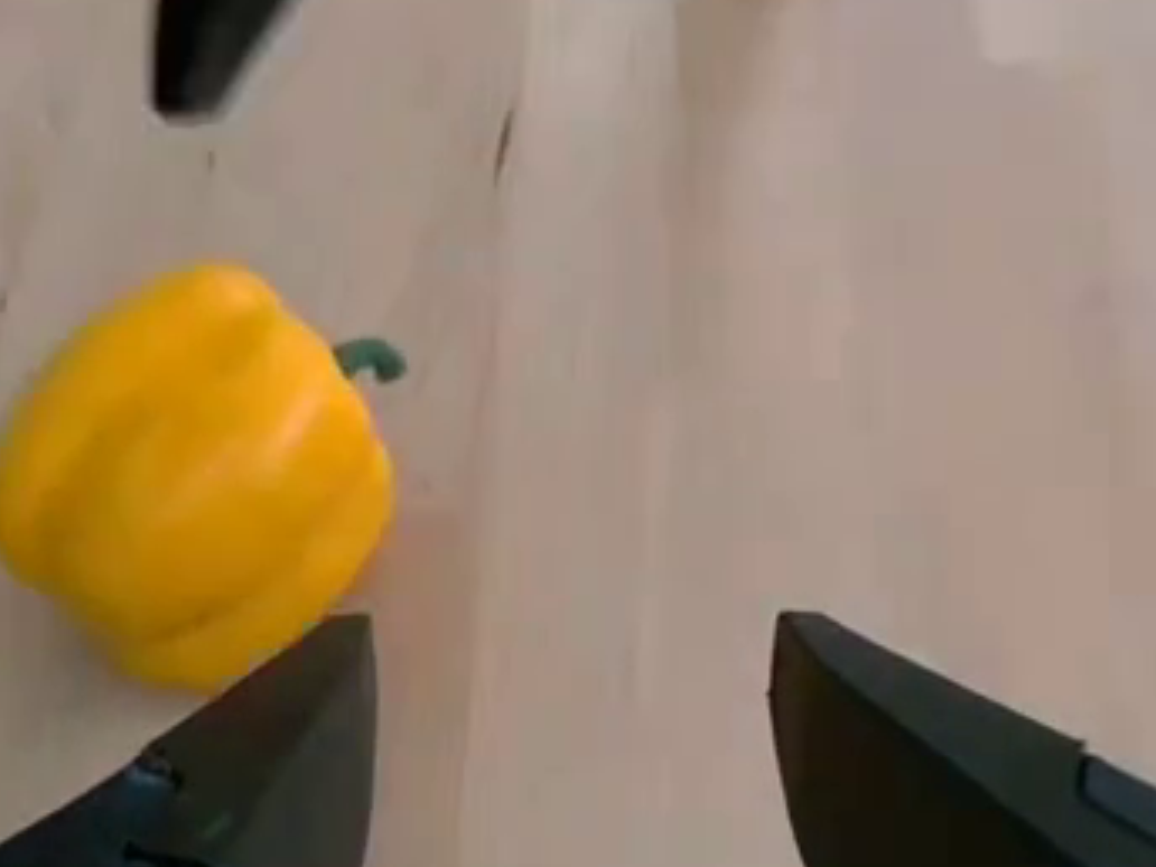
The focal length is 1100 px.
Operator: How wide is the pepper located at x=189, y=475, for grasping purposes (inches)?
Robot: 3 inches.
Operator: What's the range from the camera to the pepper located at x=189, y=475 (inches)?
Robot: 8 inches.
